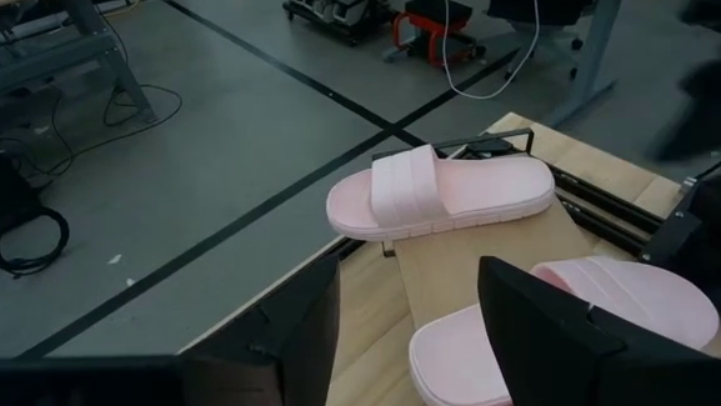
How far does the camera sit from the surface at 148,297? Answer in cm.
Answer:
161 cm
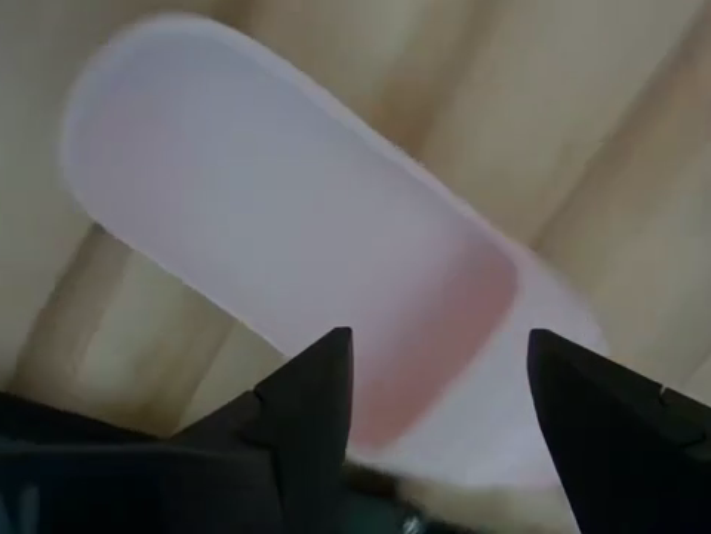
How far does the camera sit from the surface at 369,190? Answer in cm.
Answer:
18 cm
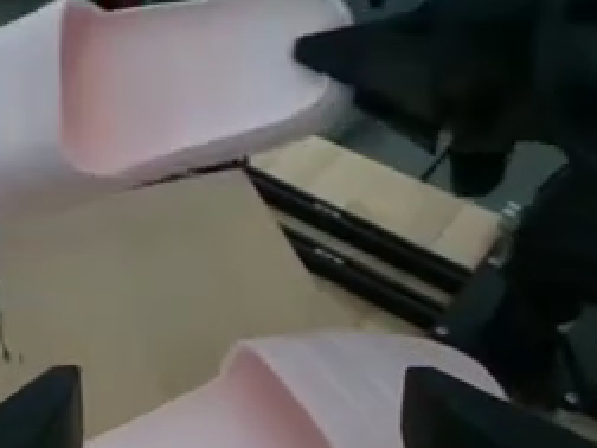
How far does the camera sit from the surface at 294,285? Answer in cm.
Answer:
49 cm
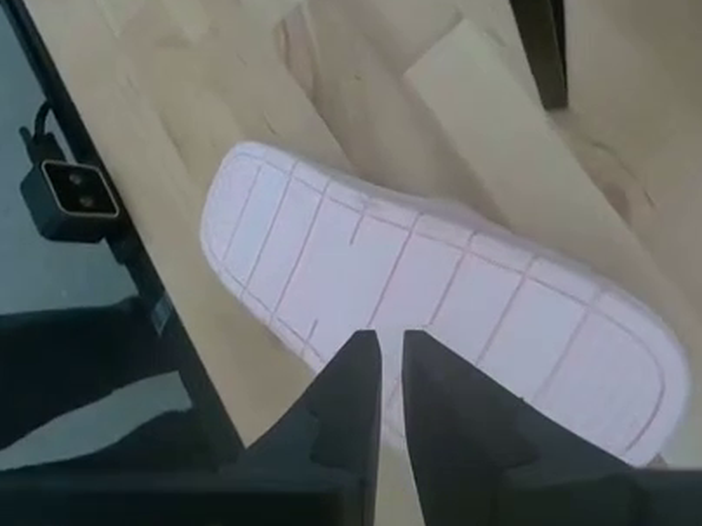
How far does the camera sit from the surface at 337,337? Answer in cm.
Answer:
25 cm
